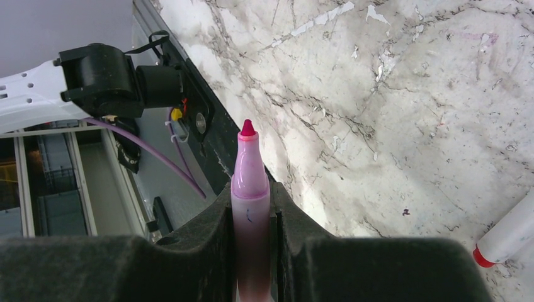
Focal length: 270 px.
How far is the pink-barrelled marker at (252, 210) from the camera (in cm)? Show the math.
Physical size ≈ 1.4 cm
Edges: (232, 210), (269, 210)
Size in the image = 269 − 232 = 37 px
Depth = focal length × physical size / size in the image = 270 × 1.4 / 37 = 10.2 cm
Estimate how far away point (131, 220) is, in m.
2.042
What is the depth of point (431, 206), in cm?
16.6
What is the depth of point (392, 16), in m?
0.164
